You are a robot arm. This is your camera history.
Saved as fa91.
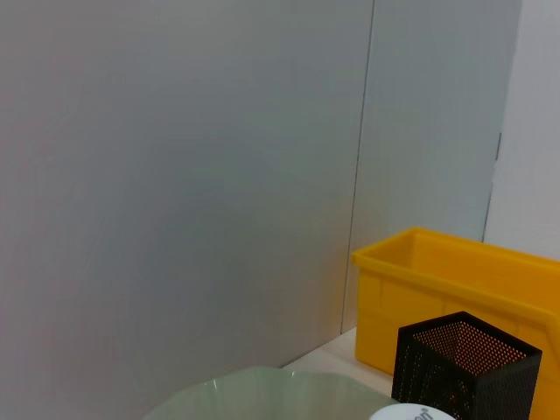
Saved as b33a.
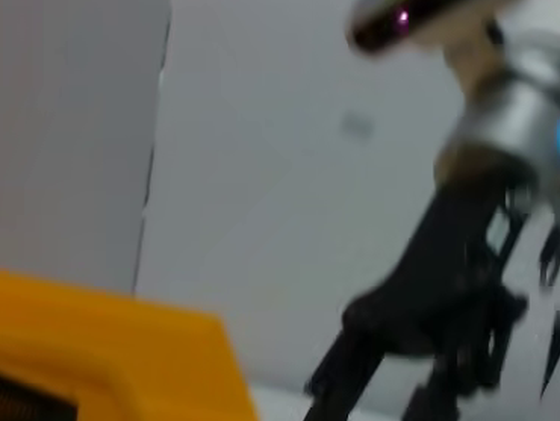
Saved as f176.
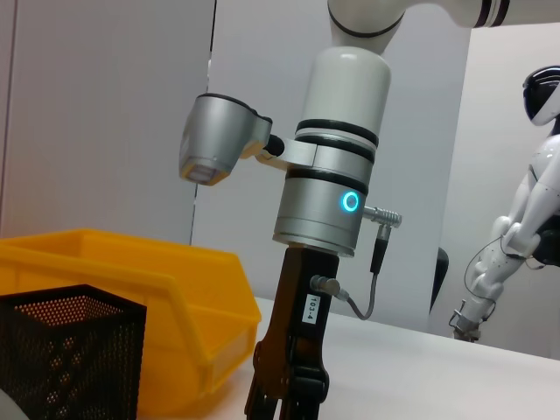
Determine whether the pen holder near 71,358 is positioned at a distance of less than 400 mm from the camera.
Yes.
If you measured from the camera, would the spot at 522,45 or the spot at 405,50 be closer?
The spot at 405,50.
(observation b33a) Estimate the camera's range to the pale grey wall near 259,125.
890 mm.
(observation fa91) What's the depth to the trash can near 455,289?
465 mm.
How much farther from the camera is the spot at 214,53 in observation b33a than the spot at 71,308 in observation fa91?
547 mm.
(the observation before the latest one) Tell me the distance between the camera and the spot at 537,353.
839 mm.
